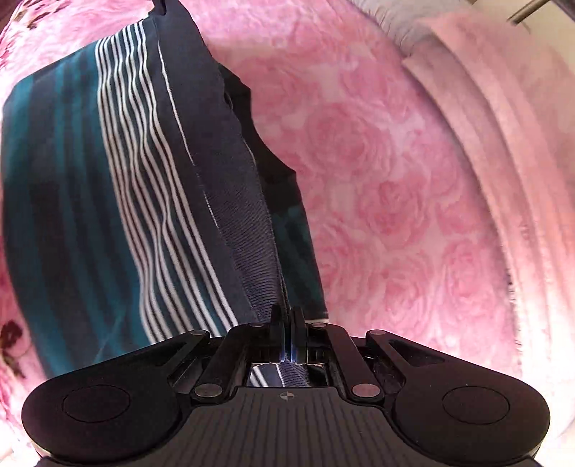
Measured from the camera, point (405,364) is 6.5 cm away.
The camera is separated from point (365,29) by 37.1 cm.
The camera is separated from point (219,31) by 29.0 cm.
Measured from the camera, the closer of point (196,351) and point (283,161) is point (196,351).
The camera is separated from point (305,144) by 29.3 cm.
